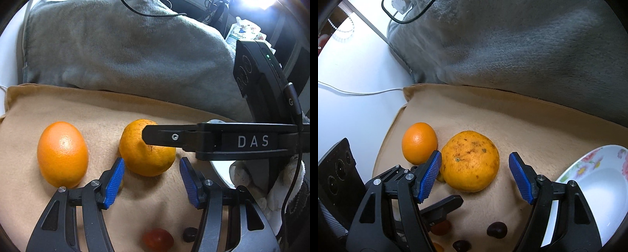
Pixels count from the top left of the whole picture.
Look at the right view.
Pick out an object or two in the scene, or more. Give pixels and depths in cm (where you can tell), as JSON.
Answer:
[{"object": "white floral plate", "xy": [599, 185]}, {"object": "speckled mandarin", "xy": [470, 162], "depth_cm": 11.3}, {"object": "smooth orange", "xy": [419, 142], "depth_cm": 17.2}, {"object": "small yellow-green fruit", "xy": [440, 177]}]

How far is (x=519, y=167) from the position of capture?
0.087m

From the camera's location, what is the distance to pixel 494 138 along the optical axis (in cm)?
16.4

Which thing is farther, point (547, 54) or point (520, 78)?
point (520, 78)

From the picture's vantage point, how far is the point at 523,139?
143 mm

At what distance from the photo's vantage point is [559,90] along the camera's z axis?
0.310 ft

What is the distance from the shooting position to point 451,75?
0.635ft

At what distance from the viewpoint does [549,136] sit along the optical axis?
0.127m

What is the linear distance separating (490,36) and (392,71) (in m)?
0.321

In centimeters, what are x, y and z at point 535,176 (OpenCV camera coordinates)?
(4.6, 4.0, 7.3)

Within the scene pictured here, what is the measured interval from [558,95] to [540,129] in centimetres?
5.0

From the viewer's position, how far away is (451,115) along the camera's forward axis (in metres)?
0.221

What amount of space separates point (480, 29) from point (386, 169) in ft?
1.261

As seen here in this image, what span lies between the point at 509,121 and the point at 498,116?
19 millimetres

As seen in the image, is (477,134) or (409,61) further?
(409,61)

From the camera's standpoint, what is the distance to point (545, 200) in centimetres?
4.9

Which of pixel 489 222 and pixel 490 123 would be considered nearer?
pixel 489 222

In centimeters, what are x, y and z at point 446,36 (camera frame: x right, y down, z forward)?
(-3.4, -10.5, 11.7)
